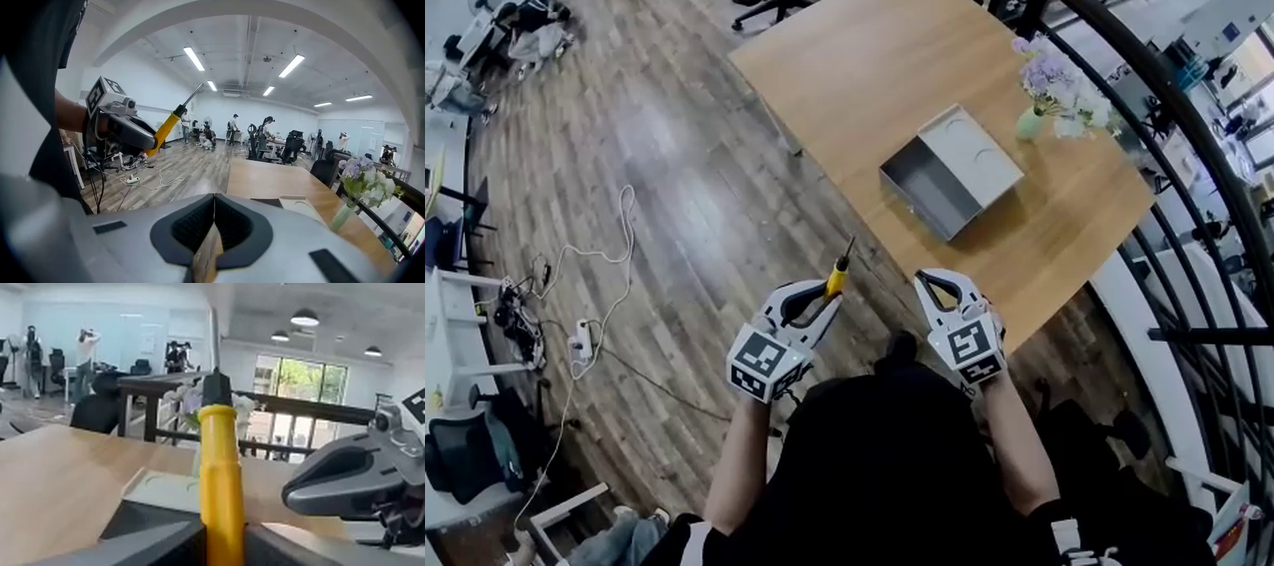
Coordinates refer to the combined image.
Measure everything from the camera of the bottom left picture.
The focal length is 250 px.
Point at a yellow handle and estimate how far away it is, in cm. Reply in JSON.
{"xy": [222, 508], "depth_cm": 10.7}
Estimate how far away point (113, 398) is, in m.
1.21
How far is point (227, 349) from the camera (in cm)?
578.1
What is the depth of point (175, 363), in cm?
510.3
